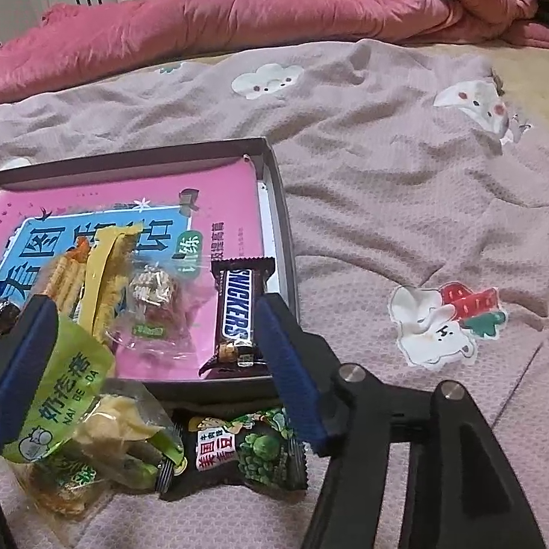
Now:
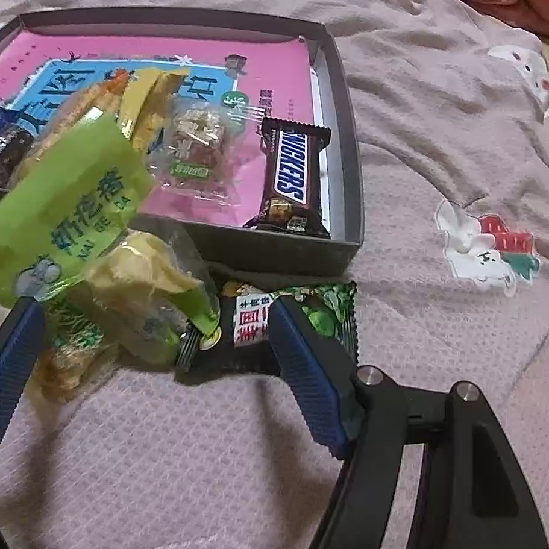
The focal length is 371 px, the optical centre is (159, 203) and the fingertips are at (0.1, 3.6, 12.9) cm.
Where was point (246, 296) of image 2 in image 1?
[204, 430]
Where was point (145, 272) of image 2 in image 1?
[113, 431]
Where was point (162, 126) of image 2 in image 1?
[124, 286]
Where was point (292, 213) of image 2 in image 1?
[239, 352]
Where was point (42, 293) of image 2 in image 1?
[41, 452]
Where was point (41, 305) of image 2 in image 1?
[42, 459]
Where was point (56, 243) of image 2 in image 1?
[44, 416]
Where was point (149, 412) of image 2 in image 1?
[141, 525]
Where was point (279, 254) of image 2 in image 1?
[231, 391]
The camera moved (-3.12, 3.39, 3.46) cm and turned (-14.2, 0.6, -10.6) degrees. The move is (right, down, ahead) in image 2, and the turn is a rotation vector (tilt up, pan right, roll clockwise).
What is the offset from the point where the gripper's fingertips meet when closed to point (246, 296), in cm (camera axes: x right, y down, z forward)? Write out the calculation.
In image 1: (204, 430)
Lens distortion: significant, but it mostly cancels in the depth
Without the rotation = (204, 430) rotated by (14.2, -0.6, 10.6) degrees = (165, 322)
Parallax in x = 165 - 246 = -81 px
Pixels from centre = 165 - 159 = 6 px
Depth = (focal length * move right - pixels from centre * move ahead) / parallax = (371 * (-3.12) - 6 * 3.46) / (-81) = (-1157.52 - 20.76) / (-81) = -1178.28 / (-81) = 14.5 cm
Right of the camera ~ 3.6 cm
Down from the camera ~ 3.8 cm
From the fingertips = (right, down, depth) - fingertips = (3.6, 3.8, 14.5) - (0.1, 3.6, 12.9) = (3.5, 0.2, 1.6) cm
Would closing now pinch that exact spot? no
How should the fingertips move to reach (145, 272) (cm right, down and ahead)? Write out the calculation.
In image 1: (113, 431)
Lens distortion: too large to triangulate
Estimated depth ~ 12.4 cm
Right of the camera = (x - centre x) * depth / focal length = (145 - 159) * 12.4 / 371 = -0.5 cm
Down from the camera = (y - centre y) * depth / focal length = (272 - 203) * 12.4 / 371 = 2.3 cm
From the fingertips = (right, down, depth) - fingertips = (-0.5, 2.3, 12.4) - (0.1, 3.6, 12.9) = (-0.6, -1.3, -0.5) cm
Would closing now pinch that exact spot? maybe
